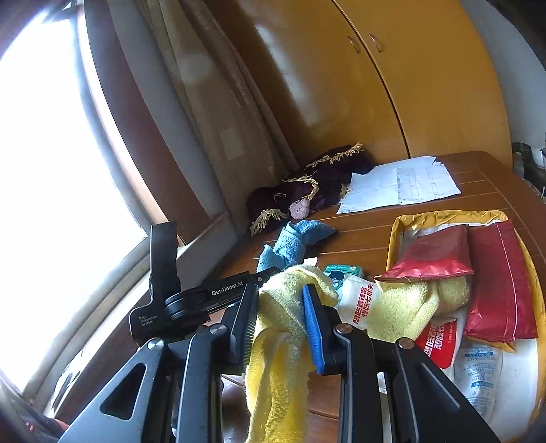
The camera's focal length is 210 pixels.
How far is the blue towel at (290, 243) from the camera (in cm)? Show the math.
Physical size ≈ 6.3 cm
Edges: (279, 232), (304, 257)
Size in the image = √((304 − 279)² + (257 − 232)²) = 35 px
Distance = focal length × physical size ÷ size in the image = 210 × 6.3 ÷ 35 = 37.8 cm
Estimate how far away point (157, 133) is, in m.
0.42
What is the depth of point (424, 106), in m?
0.42
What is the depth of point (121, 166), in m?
0.42
